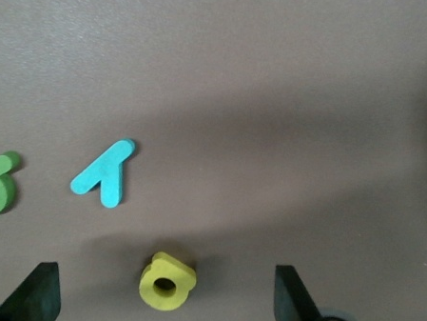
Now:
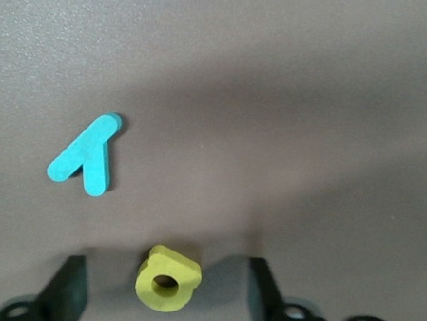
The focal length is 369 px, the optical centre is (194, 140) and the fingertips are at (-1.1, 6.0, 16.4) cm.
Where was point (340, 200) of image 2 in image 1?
[316, 218]
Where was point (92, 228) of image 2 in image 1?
[105, 235]
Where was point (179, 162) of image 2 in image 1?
[181, 181]
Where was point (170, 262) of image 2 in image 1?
[170, 267]
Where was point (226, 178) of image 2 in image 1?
[220, 196]
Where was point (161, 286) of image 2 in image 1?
[161, 287]
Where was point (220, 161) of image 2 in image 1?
[215, 181]
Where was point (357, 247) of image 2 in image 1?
[330, 258]
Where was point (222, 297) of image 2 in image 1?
[213, 299]
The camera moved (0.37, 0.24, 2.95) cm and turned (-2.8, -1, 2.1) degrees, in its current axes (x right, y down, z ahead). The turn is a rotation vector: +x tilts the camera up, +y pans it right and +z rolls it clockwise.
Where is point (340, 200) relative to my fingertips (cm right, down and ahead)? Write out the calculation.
Match in image 1: (316, 218)
Lens distortion: small, but the point shifts too little to triangulate reliably
Estimated depth ≈ 15.3 cm
Right of the camera = (x - centre x) · depth / focal length = (340 - 194) · 15.3 / 369 = 6.1 cm
Down from the camera = (y - centre y) · depth / focal length = (200 - 140) · 15.3 / 369 = 2.5 cm
From the fingertips = (right, down, depth) - fingertips = (6.1, 2.5, 15.3) - (-1.1, 6.0, 16.4) = (7.2, -3.5, -1.1) cm
Between the fingers? no
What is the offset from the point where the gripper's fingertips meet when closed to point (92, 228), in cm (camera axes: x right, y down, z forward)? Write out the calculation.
Match in image 1: (105, 235)
Lens distortion: small
Without the rotation = (105, 235) rotated by (2.8, 1, -2.1) degrees = (116, 219)
Parallax in x = 116 - 92 = 24 px
Pixels from centre = 116 - 194 = -78 px
Depth = (focal length · move right - pixels from centre · move ahead) / parallax = (369 · 0.37 - (-78) · 2.95) / 24 = (136.53 - (-230.1)) / 24 = 366.63 / 24 = 15.3 cm
Right of the camera = (x - centre x) · depth / focal length = (92 - 194) · 15.3 / 369 = -4.2 cm
Down from the camera = (y - centre y) · depth / focal length = (228 - 140) · 15.3 / 369 = 3.6 cm
From the fingertips = (right, down, depth) - fingertips = (-4.2, 3.6, 15.3) - (-1.1, 6.0, 16.4) = (-3.1, -2.4, -1.1) cm
Between the fingers? no
